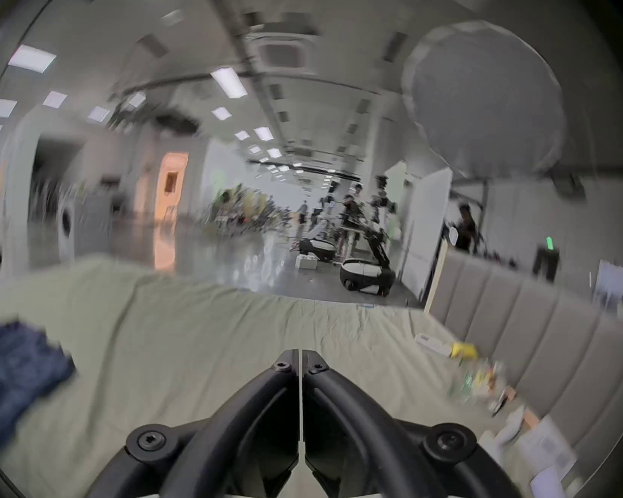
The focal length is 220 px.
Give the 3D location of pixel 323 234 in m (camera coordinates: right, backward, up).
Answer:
(0.226, -4.171, 0.284)

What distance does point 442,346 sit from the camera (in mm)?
618

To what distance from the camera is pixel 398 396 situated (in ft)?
1.344

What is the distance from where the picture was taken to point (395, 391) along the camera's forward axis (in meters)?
0.429

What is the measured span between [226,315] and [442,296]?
3.229ft

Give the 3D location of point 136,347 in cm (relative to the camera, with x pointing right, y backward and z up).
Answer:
(-48.5, -41.8, -26.8)

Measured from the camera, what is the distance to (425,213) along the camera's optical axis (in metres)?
2.869

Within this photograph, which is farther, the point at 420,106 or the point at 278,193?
the point at 278,193

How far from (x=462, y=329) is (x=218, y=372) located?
3.007ft

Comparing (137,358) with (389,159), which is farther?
(389,159)

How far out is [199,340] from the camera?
54.9 centimetres

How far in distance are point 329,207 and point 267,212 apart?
2502 millimetres

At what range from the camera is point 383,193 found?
8.703ft

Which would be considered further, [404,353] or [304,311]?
[304,311]

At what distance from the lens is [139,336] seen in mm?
470

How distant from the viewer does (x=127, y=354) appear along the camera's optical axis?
0.383 metres

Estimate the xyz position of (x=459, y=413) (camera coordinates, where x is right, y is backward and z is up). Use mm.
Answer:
(355, -322, -376)

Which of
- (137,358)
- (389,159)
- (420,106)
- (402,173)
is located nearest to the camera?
(137,358)

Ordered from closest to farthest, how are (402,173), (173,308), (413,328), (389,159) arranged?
(173,308) → (413,328) → (402,173) → (389,159)

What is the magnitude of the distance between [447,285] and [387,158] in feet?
18.524

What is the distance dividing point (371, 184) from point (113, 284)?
595.4cm

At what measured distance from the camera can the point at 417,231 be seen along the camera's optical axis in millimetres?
3122

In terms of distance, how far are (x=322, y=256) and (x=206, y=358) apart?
3553 mm
